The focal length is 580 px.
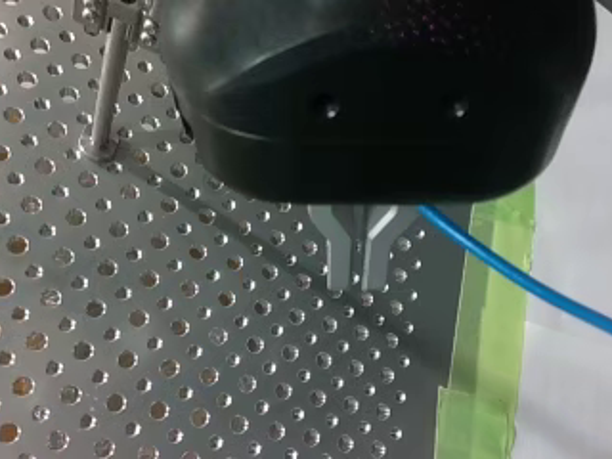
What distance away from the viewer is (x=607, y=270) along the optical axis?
41.4 cm

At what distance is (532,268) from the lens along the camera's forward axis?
387 millimetres

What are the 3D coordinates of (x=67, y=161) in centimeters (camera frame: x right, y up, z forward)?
(-11.6, 3.3, 28.7)

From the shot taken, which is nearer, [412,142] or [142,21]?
[412,142]

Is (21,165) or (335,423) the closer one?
(21,165)

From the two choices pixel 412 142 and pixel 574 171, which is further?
pixel 574 171

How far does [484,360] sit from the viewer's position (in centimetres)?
35.4

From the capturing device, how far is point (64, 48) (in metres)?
0.30

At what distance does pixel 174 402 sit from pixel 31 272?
0.09 m

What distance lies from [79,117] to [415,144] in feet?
0.83

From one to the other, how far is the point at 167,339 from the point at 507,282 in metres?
0.22

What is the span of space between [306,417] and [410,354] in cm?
7.3

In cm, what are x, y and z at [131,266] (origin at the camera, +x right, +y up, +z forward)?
(-8.6, -1.8, 28.6)

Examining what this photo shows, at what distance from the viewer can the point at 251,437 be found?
0.29 metres

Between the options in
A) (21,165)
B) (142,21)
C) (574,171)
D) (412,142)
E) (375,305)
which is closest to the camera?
(412,142)

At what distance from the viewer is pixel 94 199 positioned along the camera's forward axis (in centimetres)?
28.8

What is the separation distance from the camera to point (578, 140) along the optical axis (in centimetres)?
43.5

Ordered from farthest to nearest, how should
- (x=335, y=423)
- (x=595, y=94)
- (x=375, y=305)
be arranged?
1. (x=595, y=94)
2. (x=375, y=305)
3. (x=335, y=423)

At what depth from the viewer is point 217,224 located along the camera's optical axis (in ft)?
1.01

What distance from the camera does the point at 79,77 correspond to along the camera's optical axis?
0.30 metres

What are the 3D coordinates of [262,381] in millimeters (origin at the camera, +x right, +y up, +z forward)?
(-22, -78, 297)

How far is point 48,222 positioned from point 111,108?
65mm
